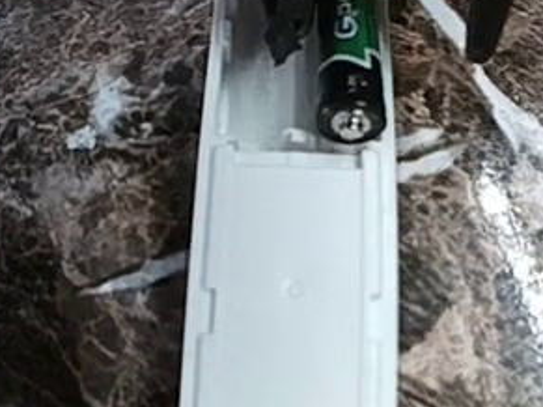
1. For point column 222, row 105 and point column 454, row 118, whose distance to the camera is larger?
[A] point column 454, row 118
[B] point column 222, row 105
A
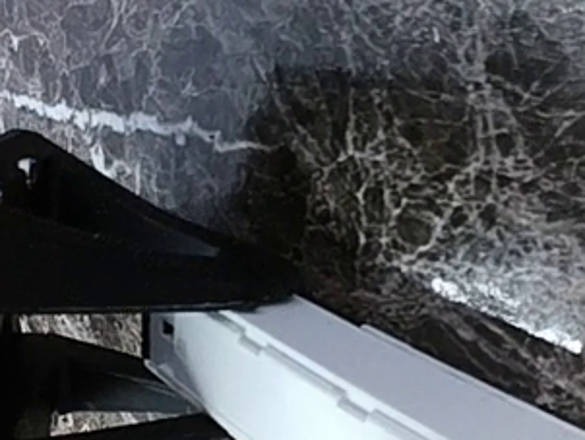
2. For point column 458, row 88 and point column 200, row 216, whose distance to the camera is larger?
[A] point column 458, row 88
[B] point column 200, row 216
B
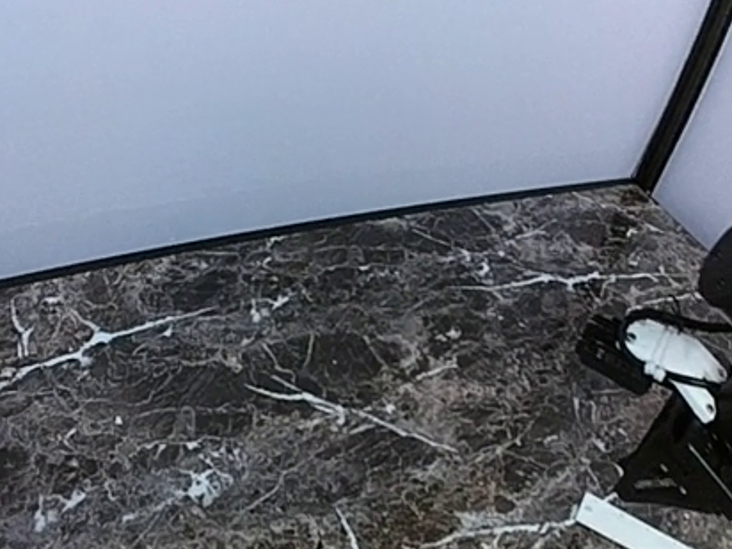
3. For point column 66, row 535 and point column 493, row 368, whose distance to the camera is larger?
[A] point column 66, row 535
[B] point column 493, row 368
B
